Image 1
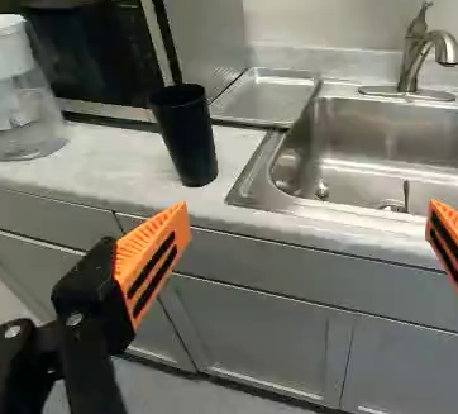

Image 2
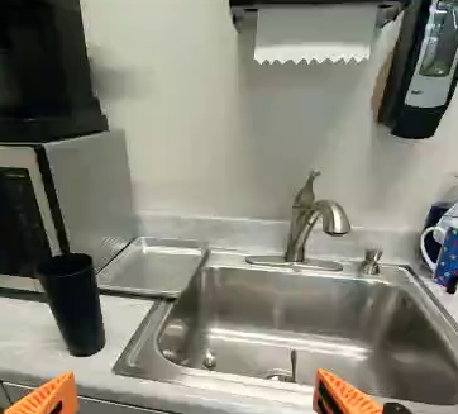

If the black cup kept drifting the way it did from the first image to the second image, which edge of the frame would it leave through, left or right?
left
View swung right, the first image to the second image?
yes
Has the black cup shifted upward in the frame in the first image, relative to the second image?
yes
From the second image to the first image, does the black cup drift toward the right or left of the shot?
right
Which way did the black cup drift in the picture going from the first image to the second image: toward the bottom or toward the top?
toward the bottom
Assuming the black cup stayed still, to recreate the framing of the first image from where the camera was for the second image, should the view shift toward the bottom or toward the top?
toward the bottom
